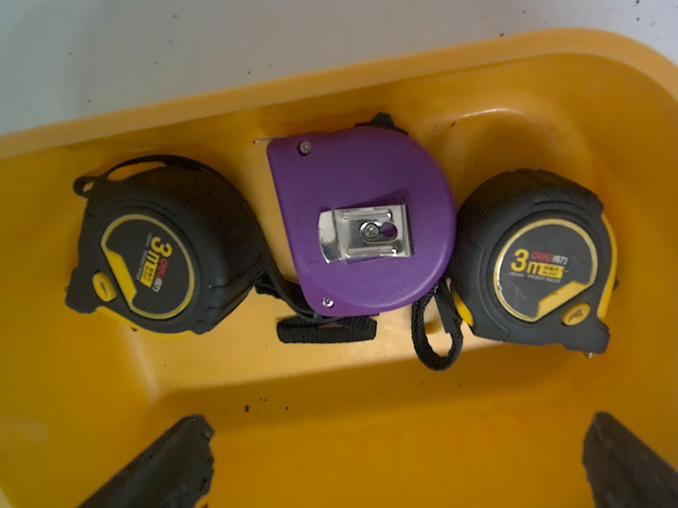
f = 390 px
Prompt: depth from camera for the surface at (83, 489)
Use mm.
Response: Looks like 182 mm.

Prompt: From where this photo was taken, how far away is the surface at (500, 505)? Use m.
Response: Approximately 0.153 m.

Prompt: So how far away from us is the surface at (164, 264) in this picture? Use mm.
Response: Looks like 153 mm.

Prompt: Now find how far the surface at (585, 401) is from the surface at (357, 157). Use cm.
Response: Roughly 14.2 cm.

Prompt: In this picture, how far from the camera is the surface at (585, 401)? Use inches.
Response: Roughly 6.5 in from the viewpoint.

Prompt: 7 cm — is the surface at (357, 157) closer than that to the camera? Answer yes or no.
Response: no

